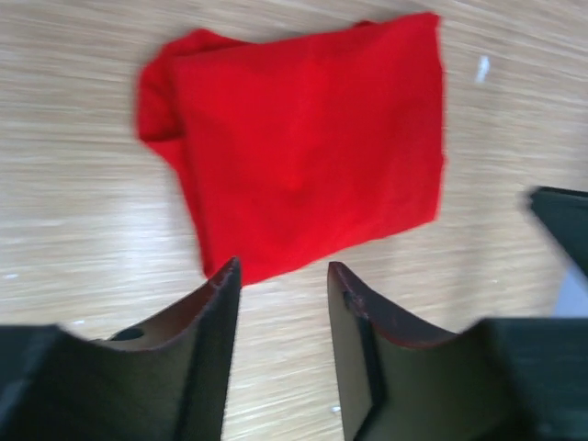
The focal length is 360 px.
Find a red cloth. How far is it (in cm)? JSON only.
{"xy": [300, 144], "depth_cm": 30.9}
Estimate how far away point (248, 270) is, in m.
0.314
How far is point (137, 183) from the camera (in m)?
0.276
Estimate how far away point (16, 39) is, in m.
0.222
